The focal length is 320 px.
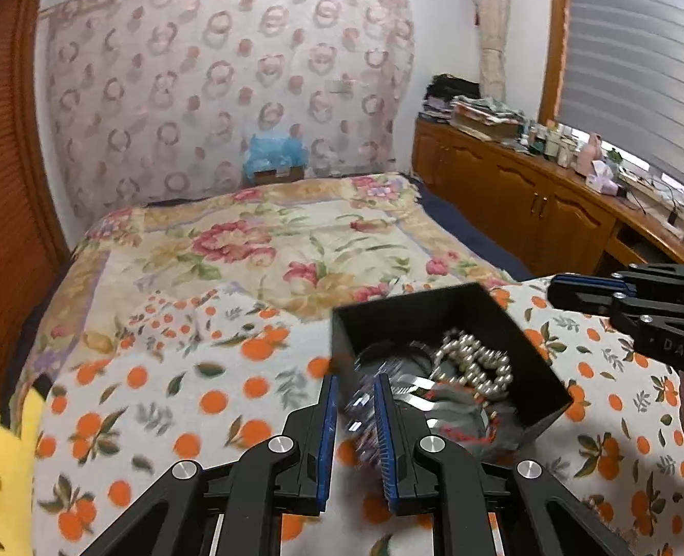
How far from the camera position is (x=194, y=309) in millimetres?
589

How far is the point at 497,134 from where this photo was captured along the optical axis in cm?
144.3

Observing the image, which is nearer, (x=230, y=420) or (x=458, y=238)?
(x=230, y=420)

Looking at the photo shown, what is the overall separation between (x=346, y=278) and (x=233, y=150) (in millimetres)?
1397

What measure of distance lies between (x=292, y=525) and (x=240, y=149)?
195.3cm

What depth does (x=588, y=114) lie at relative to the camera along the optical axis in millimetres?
1187

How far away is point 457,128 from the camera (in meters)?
1.677

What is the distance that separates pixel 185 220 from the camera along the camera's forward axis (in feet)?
3.517

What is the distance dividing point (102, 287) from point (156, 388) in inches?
28.15

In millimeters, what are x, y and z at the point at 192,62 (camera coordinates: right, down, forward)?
(-848, -1234, 1331)

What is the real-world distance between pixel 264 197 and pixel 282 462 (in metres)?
1.229

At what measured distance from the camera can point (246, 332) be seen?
54.3cm

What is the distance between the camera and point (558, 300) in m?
0.155

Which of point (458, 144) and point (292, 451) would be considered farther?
point (458, 144)

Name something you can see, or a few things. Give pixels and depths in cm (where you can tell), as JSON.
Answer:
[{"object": "orange-print cloth", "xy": [203, 392], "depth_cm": 21.2}, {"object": "pearl necklace", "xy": [474, 362]}, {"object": "wooden cabinet", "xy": [511, 197], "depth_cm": 139.3}, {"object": "floral bedspread", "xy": [279, 243], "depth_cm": 94.0}, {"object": "sparkly hair comb", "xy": [359, 418]}, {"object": "open black box", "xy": [408, 310], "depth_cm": 23.2}]

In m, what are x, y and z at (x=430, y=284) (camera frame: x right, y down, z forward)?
(0.224, 0.015, 0.785)

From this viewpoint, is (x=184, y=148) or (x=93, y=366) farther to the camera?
(x=184, y=148)

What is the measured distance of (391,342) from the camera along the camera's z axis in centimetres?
24.2
